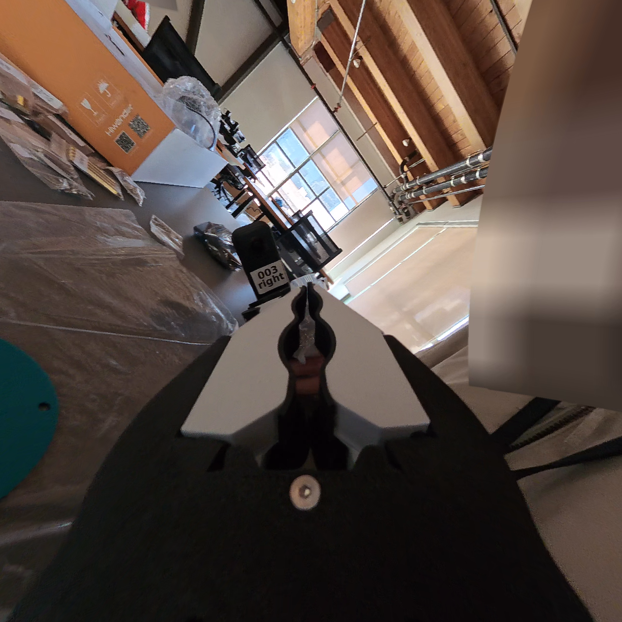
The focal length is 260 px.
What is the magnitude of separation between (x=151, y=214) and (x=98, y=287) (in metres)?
0.17

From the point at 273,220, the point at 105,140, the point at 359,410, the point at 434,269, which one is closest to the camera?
the point at 359,410

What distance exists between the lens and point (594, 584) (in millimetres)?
131

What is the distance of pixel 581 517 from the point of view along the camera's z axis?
155mm

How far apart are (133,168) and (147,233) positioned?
95 millimetres

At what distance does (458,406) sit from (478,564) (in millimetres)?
35

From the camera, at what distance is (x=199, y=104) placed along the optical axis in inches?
19.20

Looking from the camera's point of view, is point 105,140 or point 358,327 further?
point 105,140

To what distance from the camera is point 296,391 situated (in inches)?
10.57

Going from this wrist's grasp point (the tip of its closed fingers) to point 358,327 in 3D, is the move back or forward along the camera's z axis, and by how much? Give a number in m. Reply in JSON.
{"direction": "back", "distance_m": 0.052}

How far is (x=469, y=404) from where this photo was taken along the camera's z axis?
257 millimetres

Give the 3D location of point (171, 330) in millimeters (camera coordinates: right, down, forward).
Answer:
(-111, 15, 207)

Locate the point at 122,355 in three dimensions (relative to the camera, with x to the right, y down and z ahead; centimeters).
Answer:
(-11.4, 2.7, 15.8)

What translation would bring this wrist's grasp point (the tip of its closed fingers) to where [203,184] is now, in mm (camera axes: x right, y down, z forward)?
(-242, -270, 436)

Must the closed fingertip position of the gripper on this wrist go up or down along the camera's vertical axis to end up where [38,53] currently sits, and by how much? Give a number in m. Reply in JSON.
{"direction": "up", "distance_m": 0.239}

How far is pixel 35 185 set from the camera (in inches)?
7.39

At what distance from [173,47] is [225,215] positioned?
1.90m

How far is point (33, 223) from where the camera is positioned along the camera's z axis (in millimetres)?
166

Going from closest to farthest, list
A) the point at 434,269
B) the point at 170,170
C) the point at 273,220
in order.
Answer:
the point at 170,170 → the point at 273,220 → the point at 434,269

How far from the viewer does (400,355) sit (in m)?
0.09

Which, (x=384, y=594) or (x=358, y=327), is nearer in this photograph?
(x=384, y=594)

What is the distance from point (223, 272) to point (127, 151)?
17.0 cm

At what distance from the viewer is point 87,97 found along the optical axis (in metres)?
0.27

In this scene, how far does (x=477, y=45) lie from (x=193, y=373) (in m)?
4.31

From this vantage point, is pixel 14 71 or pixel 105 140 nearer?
pixel 14 71

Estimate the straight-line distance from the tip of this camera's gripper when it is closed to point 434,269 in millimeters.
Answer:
4110

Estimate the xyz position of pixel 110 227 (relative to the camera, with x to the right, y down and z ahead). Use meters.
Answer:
(-0.175, -0.073, 0.228)
